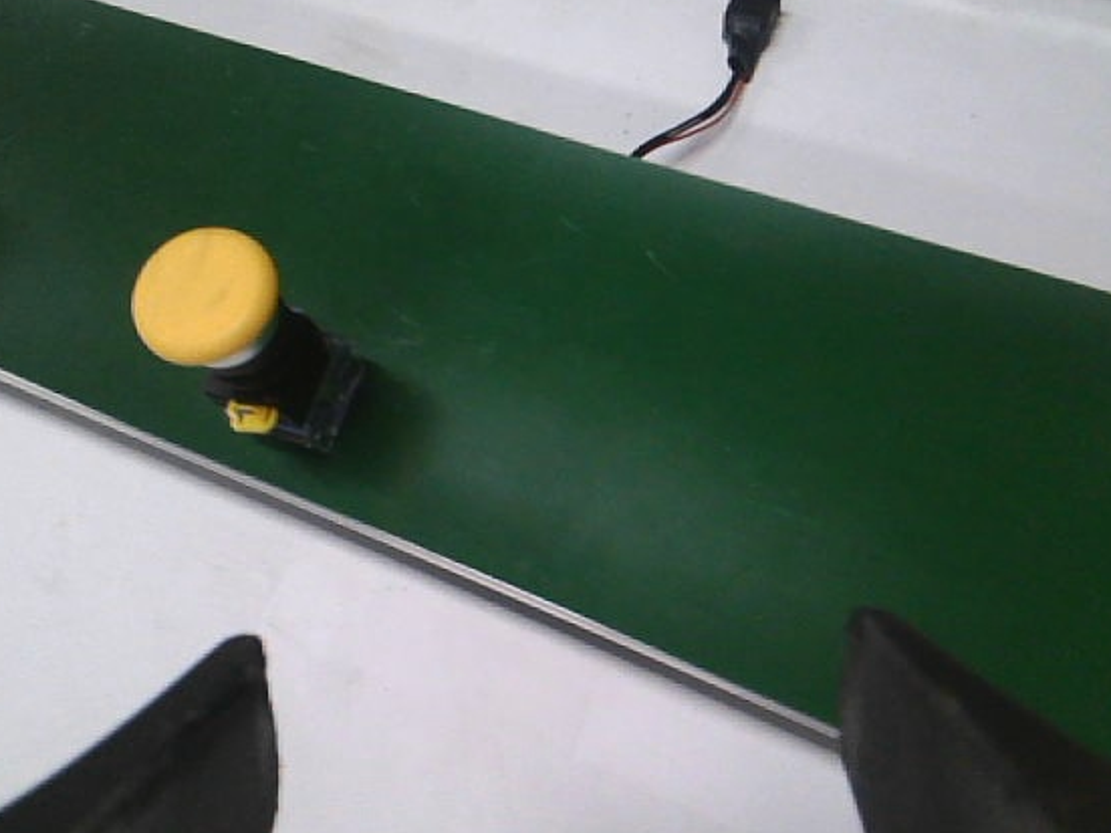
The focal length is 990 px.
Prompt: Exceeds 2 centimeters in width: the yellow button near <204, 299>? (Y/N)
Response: Y

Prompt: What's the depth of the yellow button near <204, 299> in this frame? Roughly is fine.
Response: around 25 centimeters

